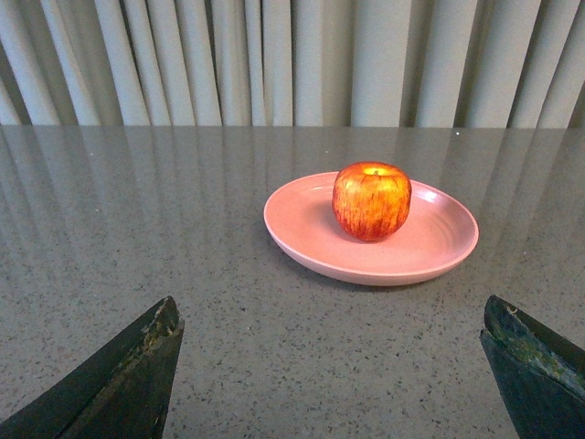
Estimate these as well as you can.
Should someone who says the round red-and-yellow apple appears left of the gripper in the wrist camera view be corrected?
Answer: yes
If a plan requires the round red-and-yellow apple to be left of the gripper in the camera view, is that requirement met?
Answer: no
